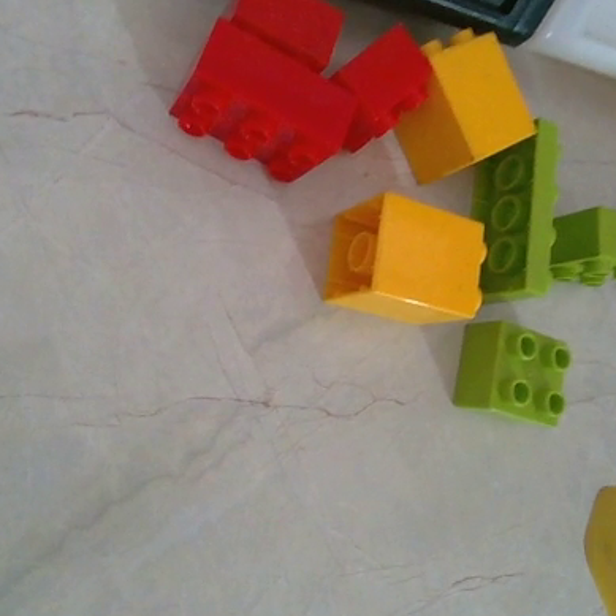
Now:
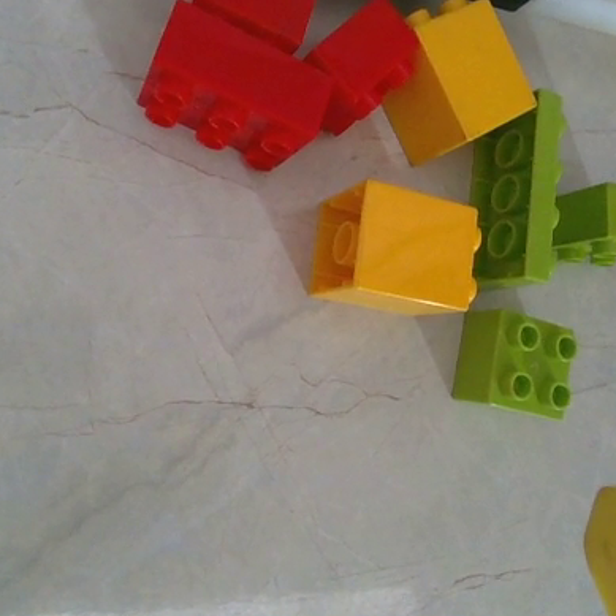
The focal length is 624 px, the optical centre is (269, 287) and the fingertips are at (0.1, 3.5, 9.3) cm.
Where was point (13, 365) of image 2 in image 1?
[45, 354]
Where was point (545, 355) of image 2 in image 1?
[542, 365]
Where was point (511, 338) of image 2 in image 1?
[510, 348]
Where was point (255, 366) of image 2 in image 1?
[272, 367]
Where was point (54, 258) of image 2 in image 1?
[87, 255]
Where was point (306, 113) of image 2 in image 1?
[333, 127]
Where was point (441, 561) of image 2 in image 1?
[441, 562]
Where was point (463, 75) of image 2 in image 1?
[472, 101]
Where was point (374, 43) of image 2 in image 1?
[392, 68]
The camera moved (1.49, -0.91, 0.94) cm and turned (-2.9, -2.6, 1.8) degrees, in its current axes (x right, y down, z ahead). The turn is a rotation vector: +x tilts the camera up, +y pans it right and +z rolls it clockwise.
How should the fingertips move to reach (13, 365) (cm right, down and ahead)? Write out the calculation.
Same point in image 1: (45, 354)
Lens distortion: small
Without the rotation = (45, 354) rotated by (2.9, 2.6, -1.8) degrees = (79, 328)
Parallax in x = 79 − 13 = 66 px
Pixels from centre = 79 − 269 = -190 px
Depth = (focal length × move right − pixels from centre × move ahead) ÷ parallax = (624 × 1.49 − (-190) × 0.94) ÷ 66 = (929.76 − (-178.6)) ÷ 66 = 1108.36 ÷ 66 = 16.8 cm
Right of the camera = (x − centre x) × depth ÷ focal length = (13 − 269) × 16.8 ÷ 624 = -6.9 cm
Down from the camera = (y − centre y) × depth ÷ focal length = (365 − 287) × 16.8 ÷ 624 = 2.1 cm
Offset = (right, down, depth) − fingertips = (-6.9, 2.1, 16.8) − (0.1, 3.5, 9.3) = (-7.0, -1.4, 7.5) cm
Would the fingertips close on that exact spot? no
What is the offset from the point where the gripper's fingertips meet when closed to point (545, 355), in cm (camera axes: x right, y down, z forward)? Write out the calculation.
Same point in image 1: (542, 365)
Lens distortion: small
Without the rotation = (542, 365) rotated by (2.9, 2.6, -1.8) degrees = (577, 325)
Parallax in x = 577 − 545 = 32 px
Pixels from centre = 577 − 269 = 308 px
Depth = (focal length × move right − pixels from centre × move ahead) ÷ parallax = (624 × 1.49 − 308 × 0.94) ÷ 32 = (929.76 − 289.52) ÷ 32 = 640.24 ÷ 32 = 20.0 cm
Right of the camera = (x − centre x) × depth ÷ focal length = (545 − 269) × 20.0 ÷ 624 = 8.8 cm
Down from the camera = (y − centre y) × depth ÷ focal length = (355 − 287) × 20.0 ÷ 624 = 2.2 cm
Offset = (right, down, depth) − fingertips = (8.8, 2.2, 20.0) − (0.1, 3.5, 9.3) = (8.7, -1.3, 10.7) cm
Would the fingertips close on that exact spot? no
